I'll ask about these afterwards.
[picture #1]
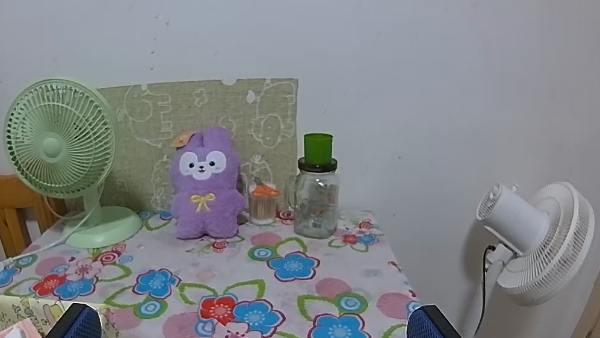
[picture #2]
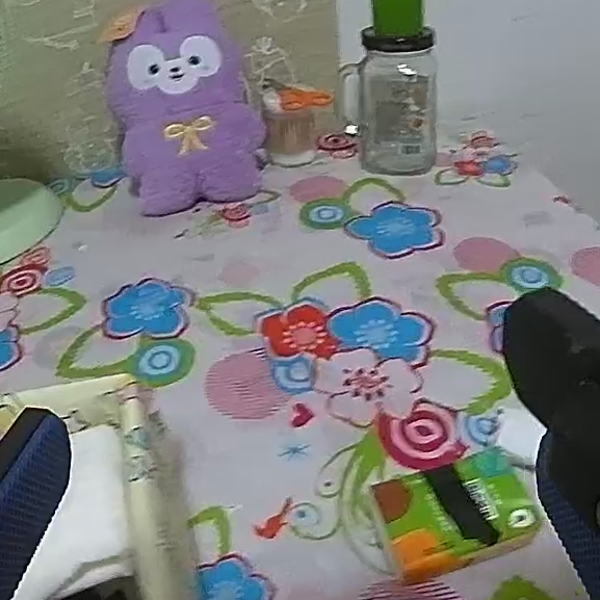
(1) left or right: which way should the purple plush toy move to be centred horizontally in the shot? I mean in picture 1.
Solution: right
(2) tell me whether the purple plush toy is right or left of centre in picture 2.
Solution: left
